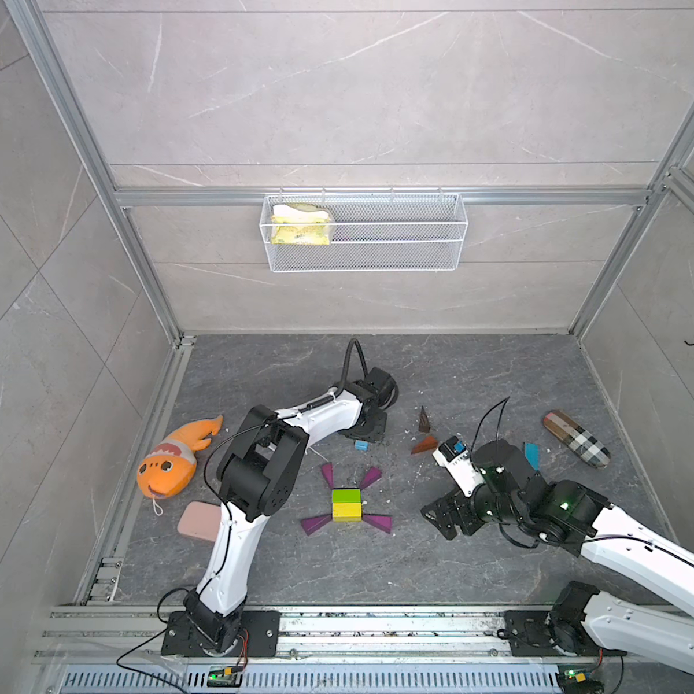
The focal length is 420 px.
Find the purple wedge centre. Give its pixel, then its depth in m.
(384, 522), 0.865 m
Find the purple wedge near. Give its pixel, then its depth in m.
(311, 524), 0.858 m
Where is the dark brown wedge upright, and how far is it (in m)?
(424, 425), 1.004 m
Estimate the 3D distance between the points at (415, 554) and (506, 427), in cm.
39.1
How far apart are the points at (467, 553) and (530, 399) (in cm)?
44.2
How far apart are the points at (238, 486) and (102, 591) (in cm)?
49.1
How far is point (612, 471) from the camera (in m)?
0.955
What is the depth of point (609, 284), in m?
1.106
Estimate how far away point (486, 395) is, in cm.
109.3
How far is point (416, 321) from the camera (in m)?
1.245
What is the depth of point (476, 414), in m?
1.052
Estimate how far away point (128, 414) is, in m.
1.043
